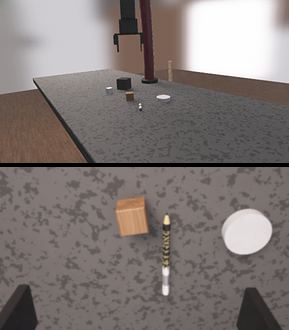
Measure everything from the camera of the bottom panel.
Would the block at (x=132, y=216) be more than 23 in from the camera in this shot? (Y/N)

N

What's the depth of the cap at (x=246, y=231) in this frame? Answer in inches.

10.9 in.

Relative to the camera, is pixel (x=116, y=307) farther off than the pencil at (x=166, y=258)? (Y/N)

Y

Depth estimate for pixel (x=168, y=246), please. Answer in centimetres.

I'd say 29.4 cm.

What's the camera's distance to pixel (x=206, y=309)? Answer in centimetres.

36.0 cm.

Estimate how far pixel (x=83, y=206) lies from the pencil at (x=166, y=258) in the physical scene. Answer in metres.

Roughly 0.110 m in a straight line.

